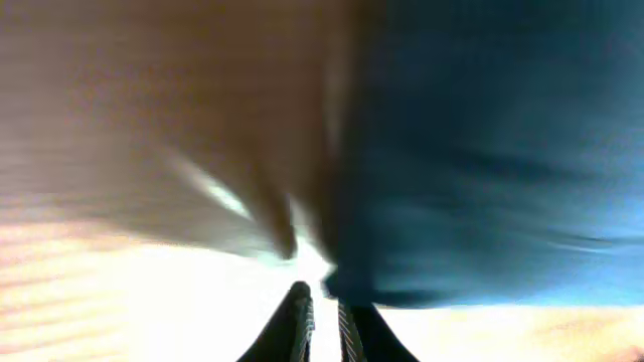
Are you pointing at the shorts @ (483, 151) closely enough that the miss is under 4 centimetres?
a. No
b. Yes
a
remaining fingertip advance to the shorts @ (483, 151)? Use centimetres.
1.7 centimetres
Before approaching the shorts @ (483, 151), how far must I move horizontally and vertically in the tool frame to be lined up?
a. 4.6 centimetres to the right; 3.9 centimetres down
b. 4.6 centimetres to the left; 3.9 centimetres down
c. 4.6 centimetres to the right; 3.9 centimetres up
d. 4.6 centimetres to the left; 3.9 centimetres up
c
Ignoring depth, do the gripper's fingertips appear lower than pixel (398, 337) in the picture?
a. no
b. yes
a
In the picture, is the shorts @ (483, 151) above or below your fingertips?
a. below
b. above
b
